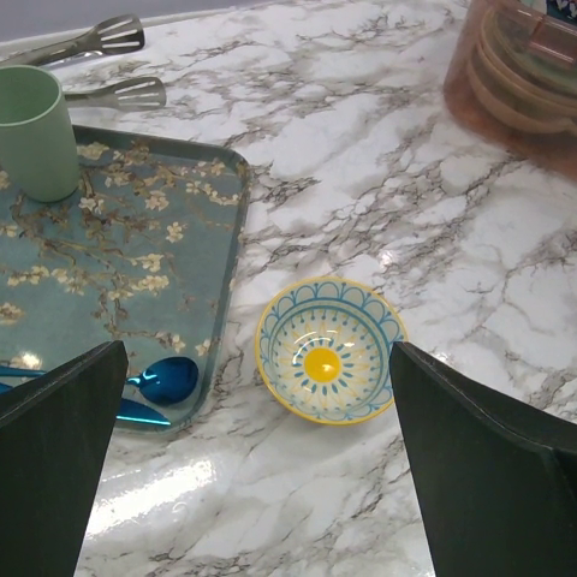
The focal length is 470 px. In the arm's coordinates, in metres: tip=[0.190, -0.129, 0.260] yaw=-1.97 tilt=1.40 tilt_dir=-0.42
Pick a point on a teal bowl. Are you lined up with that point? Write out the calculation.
Teal bowl: pixel (326, 335)
Where the gripper would land if lowered straight down: (246, 480)
Offset right in the picture ≈ 0.067 m
Offset up in the picture ≈ 0.118 m
Picture right, in the arm's axes = (cos(yaw), sin(yaw)) = (cos(-1.97), sin(-1.97)) = (-0.389, -0.921)
Picture up, in the arm's axes = (-sin(yaw), cos(yaw)) = (0.921, -0.389)
Move = offset right * picture right + offset up * picture up = 0.067 * (-0.389, -0.921) + 0.118 * (0.921, -0.389) = (0.083, -0.108) m
Target = tip + move = (0.190, -0.129) + (0.083, -0.108) = (0.273, -0.237) m
Length of the move = sqrt(0.083^2 + (-0.108)^2) = 0.136 m
Lined up (within 0.02 m)? 0.136 >= 0.02, so no
